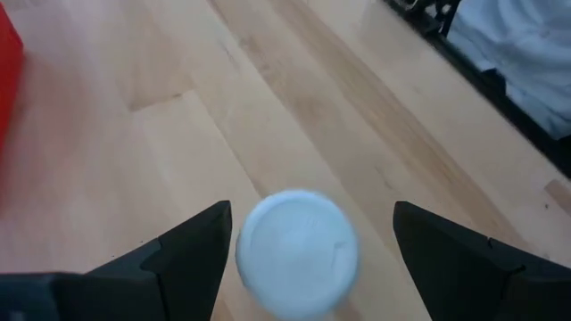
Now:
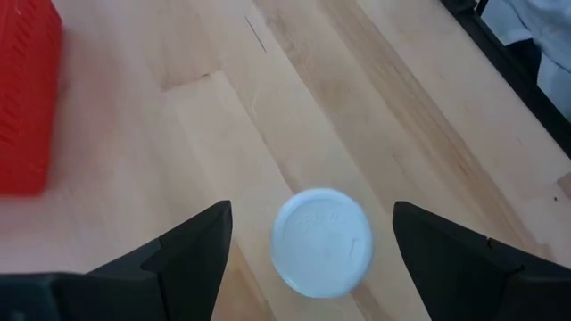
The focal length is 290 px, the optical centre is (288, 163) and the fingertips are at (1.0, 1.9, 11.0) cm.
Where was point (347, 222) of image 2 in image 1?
[329, 225]
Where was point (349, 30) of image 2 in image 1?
[322, 51]
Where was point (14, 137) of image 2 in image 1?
out of view
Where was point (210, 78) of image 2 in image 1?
[181, 98]
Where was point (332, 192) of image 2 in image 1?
[310, 195]
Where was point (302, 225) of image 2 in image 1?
[276, 228]
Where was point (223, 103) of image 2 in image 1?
[194, 122]
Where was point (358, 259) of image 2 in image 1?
[343, 267]
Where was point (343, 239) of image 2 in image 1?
[326, 244]
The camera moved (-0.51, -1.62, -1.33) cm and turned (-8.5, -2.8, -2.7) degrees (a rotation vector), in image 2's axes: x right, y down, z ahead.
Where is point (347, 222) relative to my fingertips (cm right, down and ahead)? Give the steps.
Same point in image 1: (329, 225)
Lens distortion: small
Corrected for the turn = (329, 225) rotated by (8.5, 2.8, 2.7) degrees = (341, 184)
Shift in y = 184 - 222 = -38 px
Pixels from centre = 184 - 163 = 21 px
Depth = (focal length * move down - pixels from centre * move ahead) / shift = (290 * (-1.62) - 21 * (-1.33)) / (-38) = (-469.8 - (-27.93)) / (-38) = -441.87 / (-38) = 11.6 cm
Right of the camera = (x - centre x) * depth / focal length = (347 - 288) * 11.6 / 290 = 2.4 cm
Down from the camera = (y - centre y) * depth / focal length = (222 - 163) * 11.6 / 290 = 2.4 cm
Offset = (right, down, depth) - fingertips = (2.4, 2.4, 11.6) - (1.0, 1.9, 11.0) = (1.4, 0.5, 0.6) cm
Between the fingers? yes
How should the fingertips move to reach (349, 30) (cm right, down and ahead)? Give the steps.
Same point in image 1: (322, 51)
Lens distortion: small
Corrected for the turn = (322, 51) rotated by (8.5, 2.8, 2.7) degrees = (346, -1)
Shift in y = -1 - 30 = -31 px
Pixels from centre = -1 - 163 = -164 px
Depth = (focal length * move down - pixels from centre * move ahead) / shift = (290 * (-1.62) - (-164) * (-1.33)) / (-31) = (-469.8 - 218.12) / (-31) = -687.92 / (-31) = 22.2 cm
Right of the camera = (x - centre x) * depth / focal length = (349 - 288) * 22.2 / 290 = 4.7 cm
Down from the camera = (y - centre y) * depth / focal length = (30 - 163) * 22.2 / 290 = -10.2 cm
Offset = (right, down, depth) - fingertips = (4.7, -10.2, 22.2) - (1.0, 1.9, 11.0) = (3.7, -12.1, 11.2) cm
Between the fingers? no
